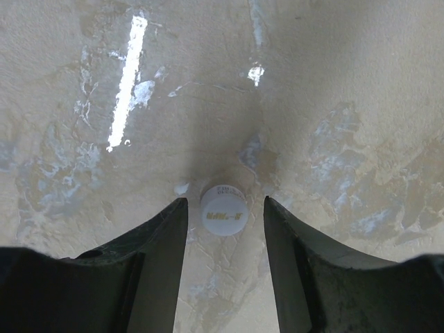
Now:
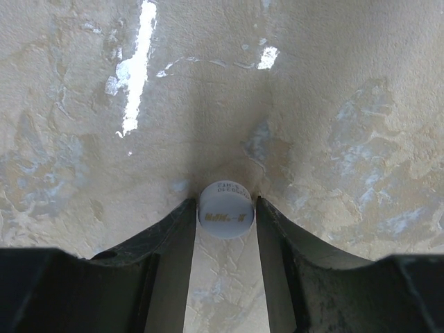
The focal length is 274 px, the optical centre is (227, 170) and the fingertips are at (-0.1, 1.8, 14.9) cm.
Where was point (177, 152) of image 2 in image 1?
[182, 160]
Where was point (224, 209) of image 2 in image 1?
[223, 209]
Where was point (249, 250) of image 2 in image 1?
[241, 248]
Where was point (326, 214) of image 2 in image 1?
[307, 215]
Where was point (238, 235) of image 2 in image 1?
[233, 233]
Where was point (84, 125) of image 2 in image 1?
[102, 135]
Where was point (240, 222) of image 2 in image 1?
[236, 220]
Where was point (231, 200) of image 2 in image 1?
[229, 201]
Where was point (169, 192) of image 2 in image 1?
[173, 194]
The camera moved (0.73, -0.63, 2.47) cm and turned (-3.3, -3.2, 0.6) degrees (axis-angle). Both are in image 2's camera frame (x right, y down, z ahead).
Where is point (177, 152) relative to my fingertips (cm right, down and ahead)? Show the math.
In image 1: (182, 160)
Lens distortion: small
Without the rotation = (182, 160) rotated by (3.3, 3.2, -0.6) degrees = (197, 145)
Shift in x = 197 - 177 = 20 px
Pixels from centre = 197 - 227 = -30 px
Depth = (focal length × move right - pixels from centre × move ahead) / shift = (274 × 0.73 - (-30) × 2.47) / 20 = (200.02 - (-74.1)) / 20 = 274.12 / 20 = 13.7 cm
Right of the camera = (x - centre x) × depth / focal length = (177 - 227) × 13.7 / 274 = -2.5 cm
Down from the camera = (y - centre y) × depth / focal length = (152 - 170) × 13.7 / 274 = -0.9 cm
Offset = (right, down, depth) - fingertips = (-2.5, -0.9, 13.7) - (-0.1, 1.8, 14.9) = (-2.4, -2.7, -1.2) cm
Would the fingertips close on that exact spot? no
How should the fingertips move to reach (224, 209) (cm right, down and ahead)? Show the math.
In image 1: (223, 209)
Lens distortion: small
Without the rotation = (223, 209) rotated by (3.3, 3.2, -0.6) degrees = (239, 193)
Shift in y = 193 - 209 = -16 px
Pixels from centre = 193 - 170 = 23 px
Depth = (focal length × move down - pixels from centre × move ahead) / shift = (274 × (-0.63) - 23 × 2.47) / (-16) = (-172.62 - 56.81) / (-16) = -229.43 / (-16) = 14.3 cm
Right of the camera = (x - centre x) × depth / focal length = (224 - 227) × 14.3 / 274 = -0.2 cm
Down from the camera = (y - centre y) × depth / focal length = (209 - 170) × 14.3 / 274 = 2.0 cm
Offset = (right, down, depth) - fingertips = (-0.2, 2.0, 14.3) - (-0.1, 1.8, 14.9) = (-0.1, 0.2, -0.6) cm
Would the fingertips close on that exact spot? yes
